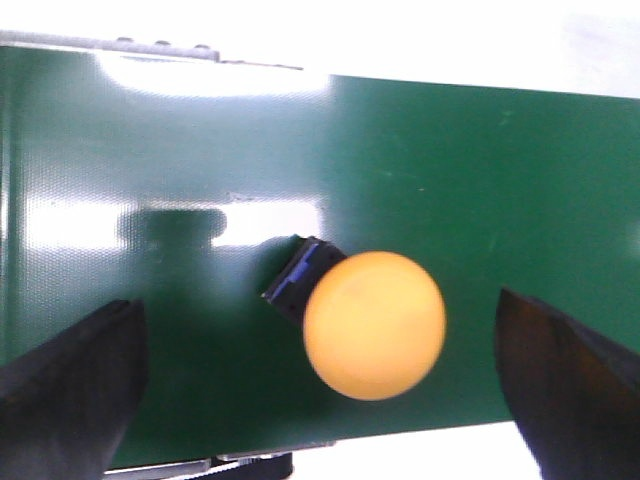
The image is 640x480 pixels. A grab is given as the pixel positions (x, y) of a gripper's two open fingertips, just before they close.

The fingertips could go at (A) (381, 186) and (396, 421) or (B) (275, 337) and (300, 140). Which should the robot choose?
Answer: A

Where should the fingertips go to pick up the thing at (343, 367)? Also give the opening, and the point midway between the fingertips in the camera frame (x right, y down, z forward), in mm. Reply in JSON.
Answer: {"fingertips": [[303, 398], [399, 226]], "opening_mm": 67, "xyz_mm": [11, 32, 168]}

